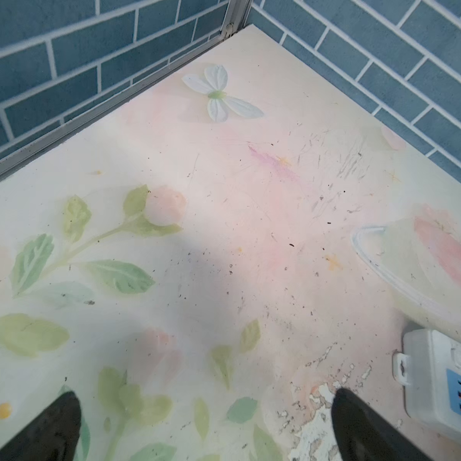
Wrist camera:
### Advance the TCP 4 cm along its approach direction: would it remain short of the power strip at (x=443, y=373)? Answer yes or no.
Yes.

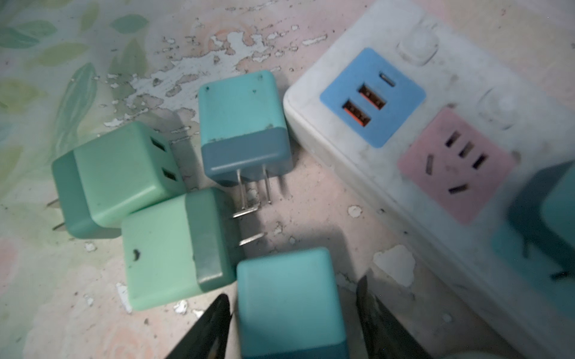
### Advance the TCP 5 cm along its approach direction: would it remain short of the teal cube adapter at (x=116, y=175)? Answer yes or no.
No.

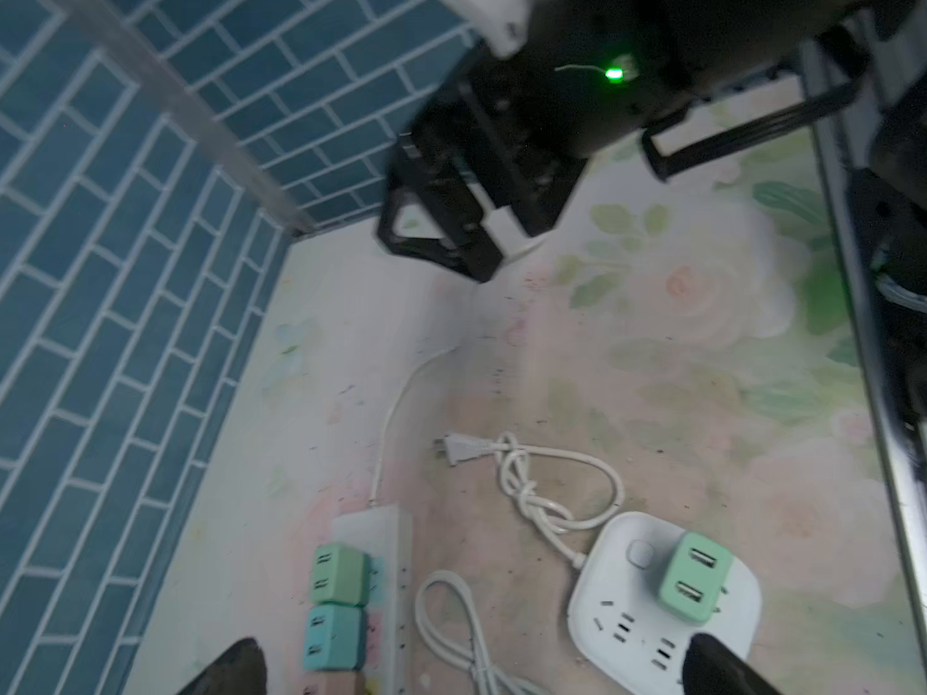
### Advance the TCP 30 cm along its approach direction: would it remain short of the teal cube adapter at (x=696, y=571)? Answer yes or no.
No.

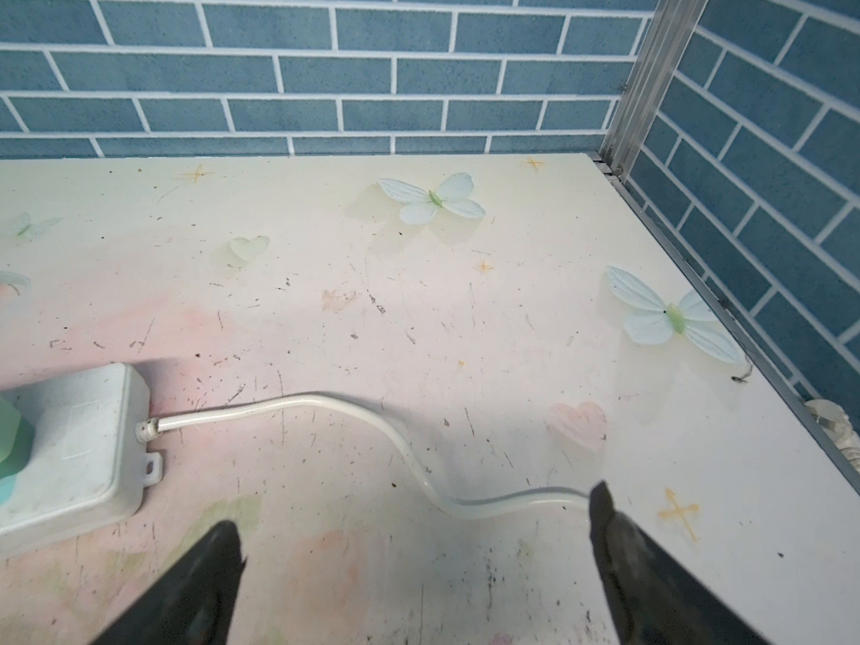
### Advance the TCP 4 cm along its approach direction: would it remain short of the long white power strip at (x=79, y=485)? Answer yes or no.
Yes.

